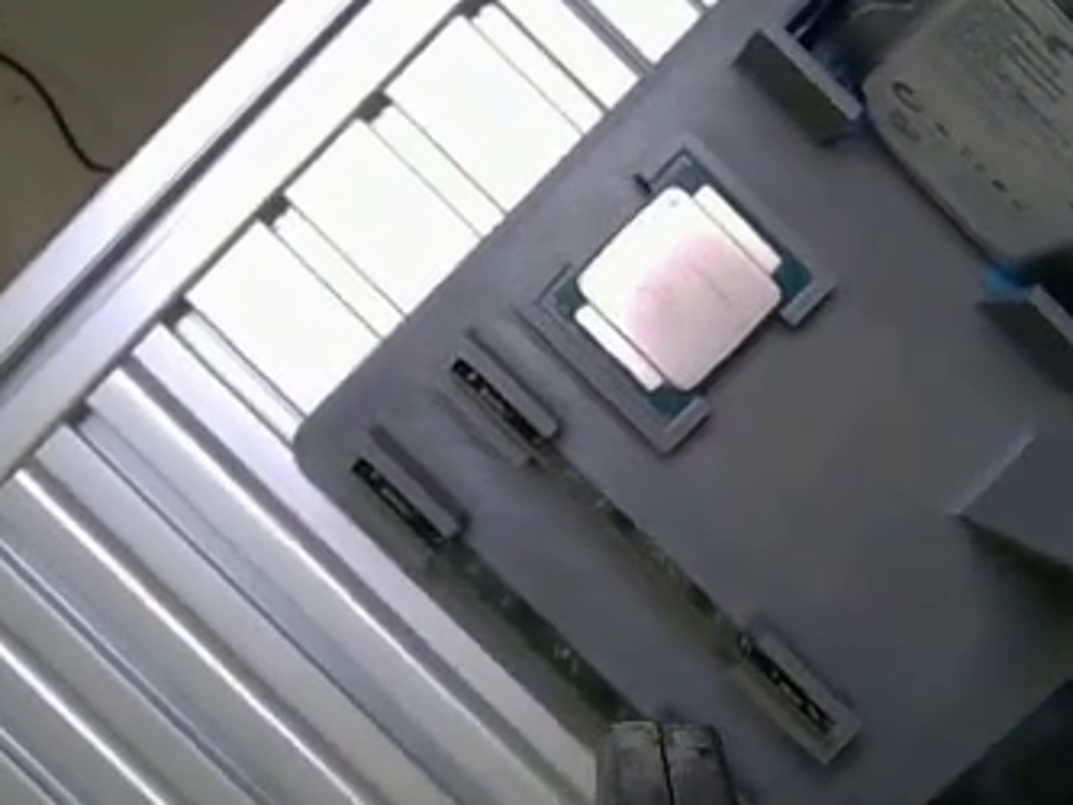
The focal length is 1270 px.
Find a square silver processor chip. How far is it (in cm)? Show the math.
Pixel: (681, 288)
Edge pixels: (614, 355), (746, 223)
Size in pixels = sqrt((746 - 614)**2 + (355 - 223)**2) = 187 px
Actual size ~ 4.8 cm
Depth = focal length * actual size / size in pixels = 1270 * 4.8 / 187 = 32.6 cm
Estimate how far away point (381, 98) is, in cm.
35.3
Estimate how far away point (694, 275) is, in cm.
32.9
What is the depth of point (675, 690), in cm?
34.6
